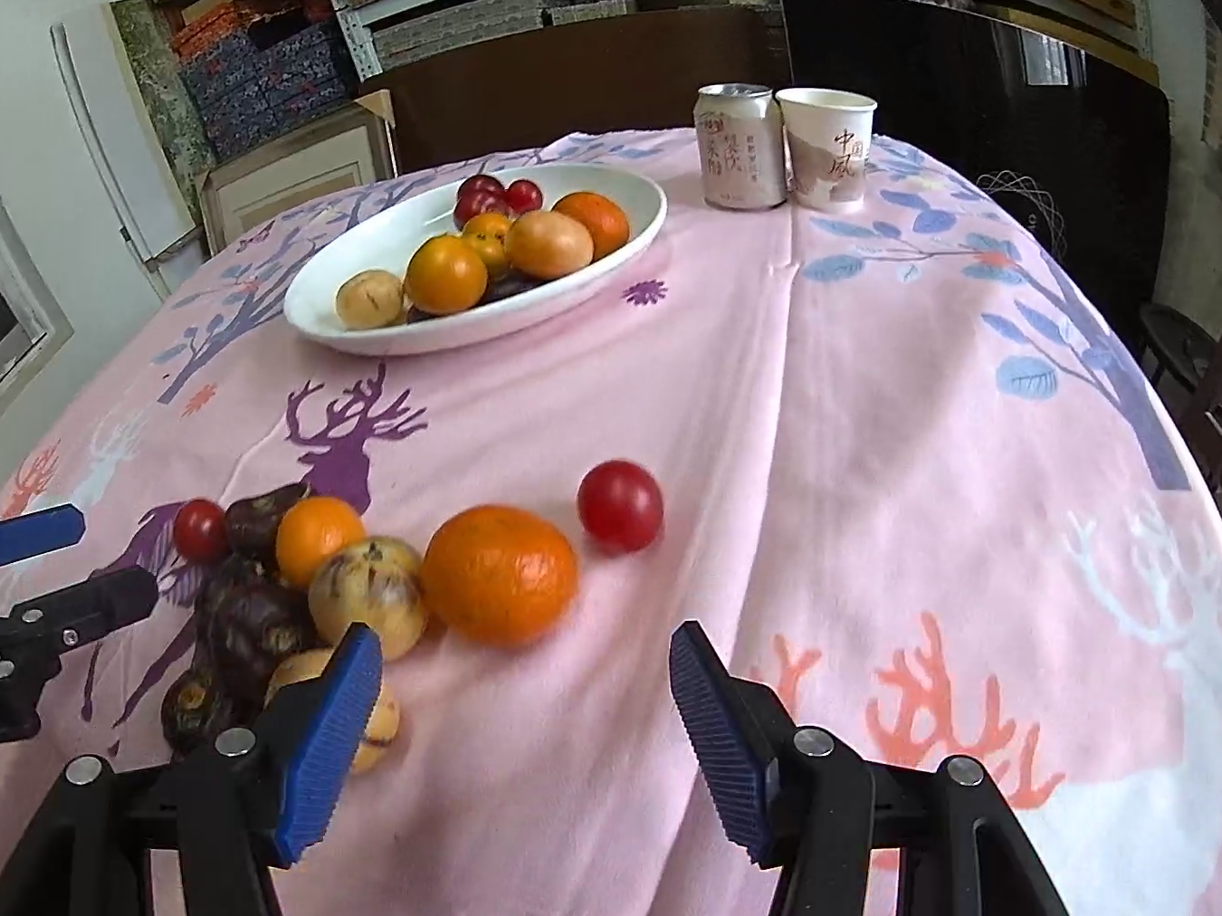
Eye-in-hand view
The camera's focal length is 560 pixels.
Judged by actual dimensions rather than image size, the smaller of the can at pixel (738,120) and the cherry tomato at pixel (622,504) is the cherry tomato.
For the red tomato at pixel (521,194) to get to the can at pixel (738,120), it must be dragged across the image to the right.
In the image, the paper cup at pixel (828,124) is, relative to the cherry tomato at pixel (622,504), on the right.
the paper cup at pixel (828,124) is the destination; in depth from the camera, the cherry tomato at pixel (622,504) goes farther
Pushing the cherry tomato at pixel (622,504) to the red tomato at pixel (521,194) moves it, in depth from the camera, farther
the depth move for the cherry tomato at pixel (622,504) to reach the can at pixel (738,120), relative to the camera, is farther
